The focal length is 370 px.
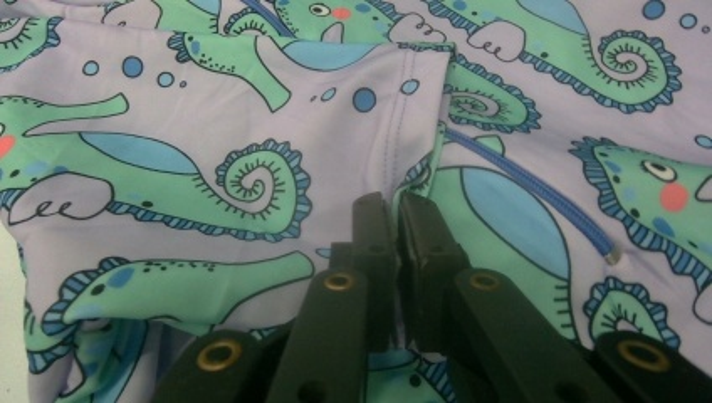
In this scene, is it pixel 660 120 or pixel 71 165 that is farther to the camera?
pixel 660 120

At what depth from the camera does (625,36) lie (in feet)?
0.48

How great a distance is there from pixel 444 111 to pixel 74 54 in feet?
0.38

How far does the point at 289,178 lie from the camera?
0.311 ft

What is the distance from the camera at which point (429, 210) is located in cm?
8.4

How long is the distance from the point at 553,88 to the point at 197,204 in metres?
0.13

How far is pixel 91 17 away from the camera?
148 millimetres

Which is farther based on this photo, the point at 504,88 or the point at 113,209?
the point at 504,88

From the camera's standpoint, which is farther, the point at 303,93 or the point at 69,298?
the point at 303,93

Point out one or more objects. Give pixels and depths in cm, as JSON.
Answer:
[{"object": "fabric", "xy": [395, 180], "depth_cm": 9.2}]

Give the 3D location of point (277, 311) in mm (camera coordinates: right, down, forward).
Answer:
(-17, 24, 79)

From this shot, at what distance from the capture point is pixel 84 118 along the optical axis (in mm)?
102

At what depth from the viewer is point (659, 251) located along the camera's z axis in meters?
0.10

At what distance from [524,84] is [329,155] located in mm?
90

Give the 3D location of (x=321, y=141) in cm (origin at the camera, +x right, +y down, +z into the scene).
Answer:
(-0.9, -1.6, 9.8)

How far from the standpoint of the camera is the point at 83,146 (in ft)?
0.31

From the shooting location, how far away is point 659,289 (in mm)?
93

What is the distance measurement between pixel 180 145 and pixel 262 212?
0.104ft
